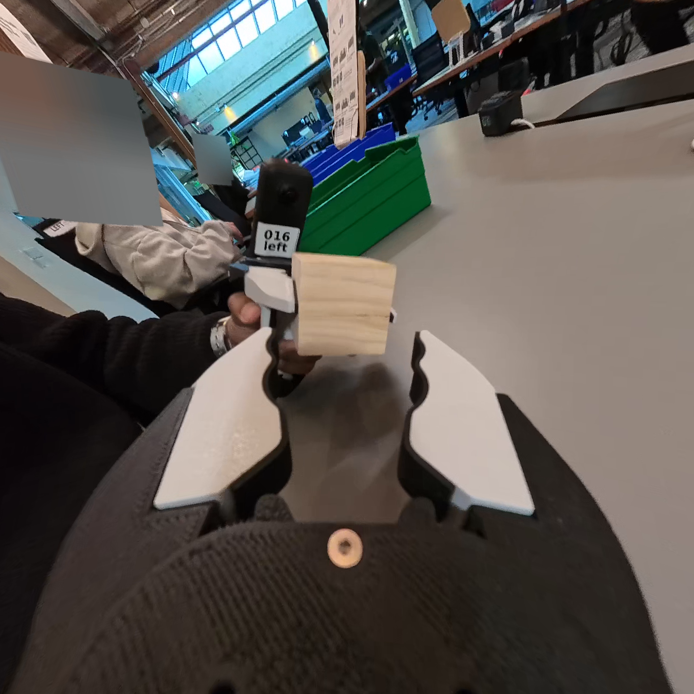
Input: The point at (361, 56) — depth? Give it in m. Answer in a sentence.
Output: Along the camera's viewing axis, the point at (361, 56) is 0.917 m out.
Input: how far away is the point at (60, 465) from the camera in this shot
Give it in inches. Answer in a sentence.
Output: From where the picture was taken, the point at (60, 465) is about 9.5 in away.
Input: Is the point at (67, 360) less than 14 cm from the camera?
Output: No.
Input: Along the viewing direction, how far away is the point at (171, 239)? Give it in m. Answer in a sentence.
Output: The z-distance from the camera to the point at (171, 239) is 0.981 m.
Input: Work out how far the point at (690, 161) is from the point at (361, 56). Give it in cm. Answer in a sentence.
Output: As the crow flies, the point at (690, 161) to the point at (361, 56) is 103.1 cm.
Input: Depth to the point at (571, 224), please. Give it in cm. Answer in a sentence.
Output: The range from the camera to the point at (571, 224) is 27.9 cm.
